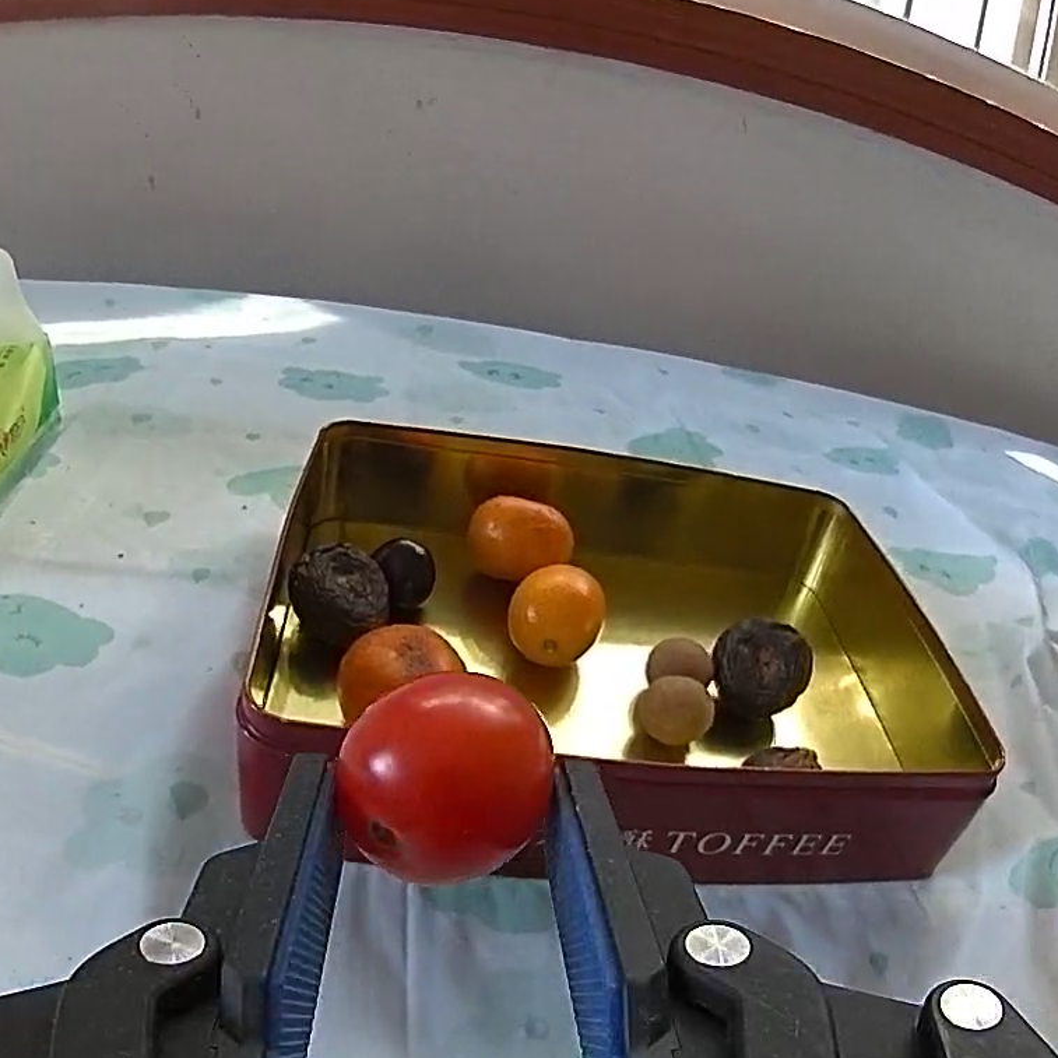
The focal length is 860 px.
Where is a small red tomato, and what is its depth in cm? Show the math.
Pixel: (447, 767)
Edges: (336, 778), (552, 778)
Apparent size = 552 - 336 = 216 px
Real size: about 2.9 cm
Depth = focal length * real size / apparent size = 860 * 2.9 / 216 = 11.5 cm
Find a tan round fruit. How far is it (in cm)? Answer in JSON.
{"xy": [672, 710], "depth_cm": 27.8}
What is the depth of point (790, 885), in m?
0.240
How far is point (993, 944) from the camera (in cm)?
21.9
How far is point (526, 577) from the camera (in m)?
0.312
